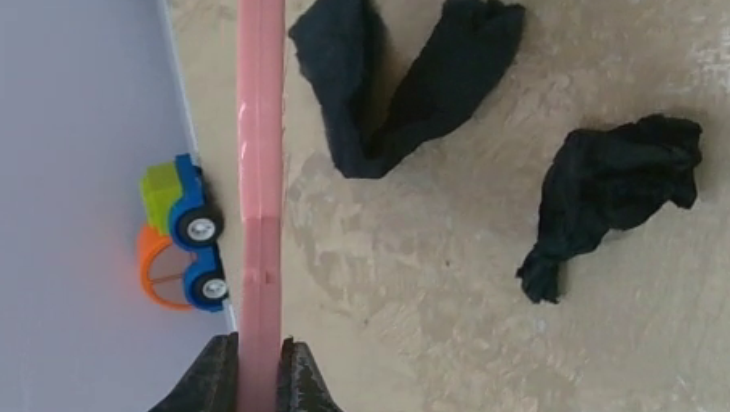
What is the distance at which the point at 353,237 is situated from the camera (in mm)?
330

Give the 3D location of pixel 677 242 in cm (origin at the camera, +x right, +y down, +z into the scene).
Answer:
(9.6, 1.2, 22.4)

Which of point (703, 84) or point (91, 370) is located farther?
point (91, 370)

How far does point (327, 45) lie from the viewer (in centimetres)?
30.7

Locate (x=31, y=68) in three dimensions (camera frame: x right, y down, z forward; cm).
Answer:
(-20.5, -8.5, 40.9)

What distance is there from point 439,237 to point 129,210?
0.786 ft

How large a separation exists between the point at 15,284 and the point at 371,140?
0.24 m

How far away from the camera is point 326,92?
1.020 ft

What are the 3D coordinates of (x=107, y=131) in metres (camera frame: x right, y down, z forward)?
(-0.168, -0.049, 0.438)

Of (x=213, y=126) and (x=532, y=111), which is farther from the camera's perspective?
(x=213, y=126)

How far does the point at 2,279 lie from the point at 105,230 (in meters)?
0.07

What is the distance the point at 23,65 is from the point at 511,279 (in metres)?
0.32

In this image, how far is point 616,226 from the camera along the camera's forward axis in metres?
0.22

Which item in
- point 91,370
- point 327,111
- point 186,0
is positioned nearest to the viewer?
point 327,111

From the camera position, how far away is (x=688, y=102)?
215mm

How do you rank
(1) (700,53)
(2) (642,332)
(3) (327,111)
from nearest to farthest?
(1) (700,53)
(2) (642,332)
(3) (327,111)

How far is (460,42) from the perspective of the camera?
25.7 cm

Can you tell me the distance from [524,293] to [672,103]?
0.285 ft

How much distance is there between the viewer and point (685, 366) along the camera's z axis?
0.753 feet

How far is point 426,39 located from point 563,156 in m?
0.08

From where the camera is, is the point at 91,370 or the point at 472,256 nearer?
the point at 472,256

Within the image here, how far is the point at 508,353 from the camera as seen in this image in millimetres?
279

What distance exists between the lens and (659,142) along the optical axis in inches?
8.37
